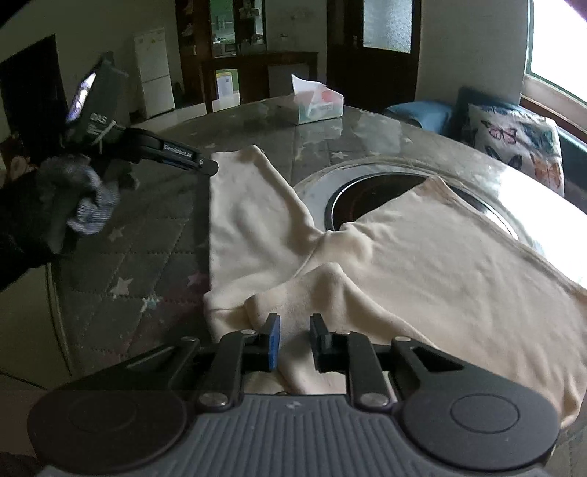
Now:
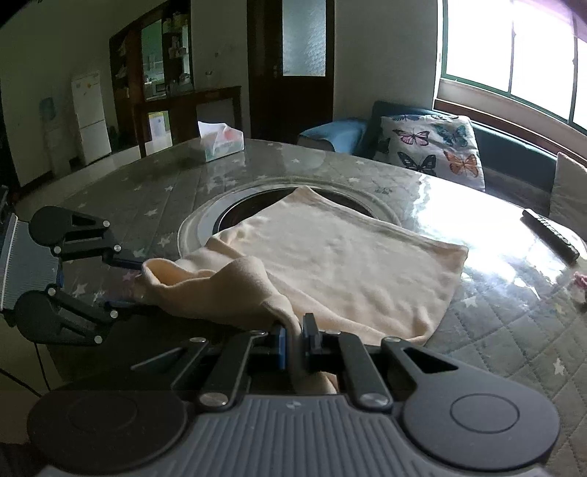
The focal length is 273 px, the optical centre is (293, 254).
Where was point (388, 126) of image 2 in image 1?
[476, 115]
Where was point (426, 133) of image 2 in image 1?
[514, 131]
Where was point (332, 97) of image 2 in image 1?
[416, 75]
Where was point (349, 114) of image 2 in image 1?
[432, 96]
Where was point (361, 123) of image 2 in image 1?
[447, 107]
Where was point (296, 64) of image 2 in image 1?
[377, 36]
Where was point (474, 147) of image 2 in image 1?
[559, 155]
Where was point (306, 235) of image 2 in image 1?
[450, 249]
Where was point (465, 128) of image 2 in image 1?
[552, 133]
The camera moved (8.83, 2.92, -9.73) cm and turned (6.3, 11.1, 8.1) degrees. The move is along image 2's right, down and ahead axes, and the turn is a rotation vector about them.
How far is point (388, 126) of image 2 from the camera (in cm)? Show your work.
In image 1: (476, 115)
Lens distortion: too large to triangulate
Estimated depth ≈ 145.1 cm
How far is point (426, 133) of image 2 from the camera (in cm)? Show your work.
In image 1: (514, 131)
Lens distortion: too large to triangulate
Estimated depth ≈ 133.3 cm
